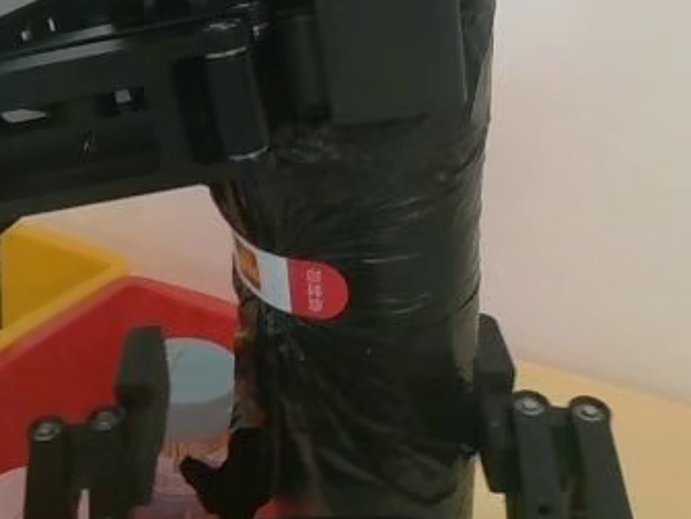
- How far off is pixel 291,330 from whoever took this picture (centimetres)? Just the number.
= 12.8
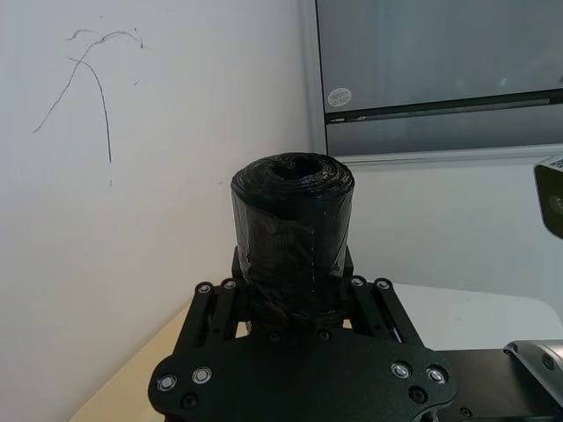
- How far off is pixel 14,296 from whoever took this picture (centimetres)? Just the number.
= 29.7
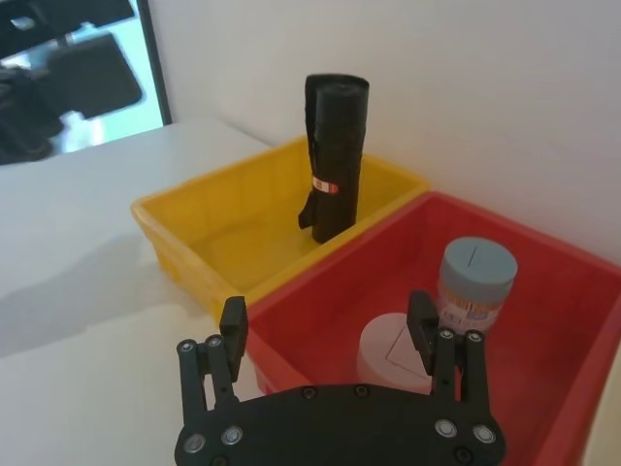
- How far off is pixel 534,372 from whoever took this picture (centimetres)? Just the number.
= 28.4
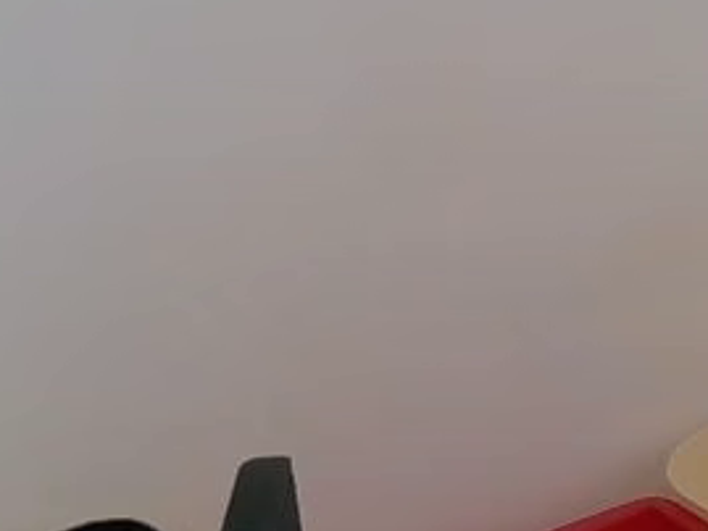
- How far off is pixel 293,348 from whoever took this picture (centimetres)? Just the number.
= 45.7
